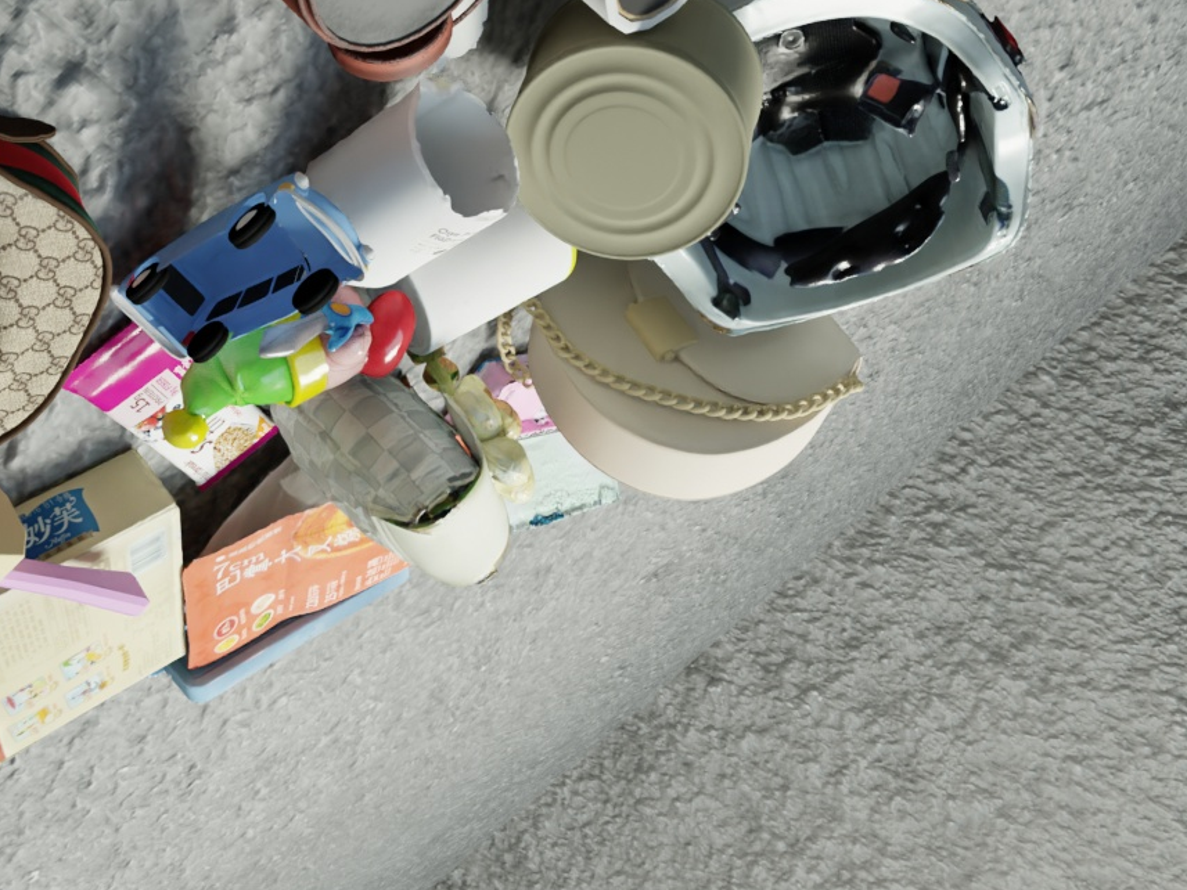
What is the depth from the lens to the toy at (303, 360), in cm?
68.9
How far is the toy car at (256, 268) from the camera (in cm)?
60.7
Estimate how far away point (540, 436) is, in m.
1.04
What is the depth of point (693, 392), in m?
0.86
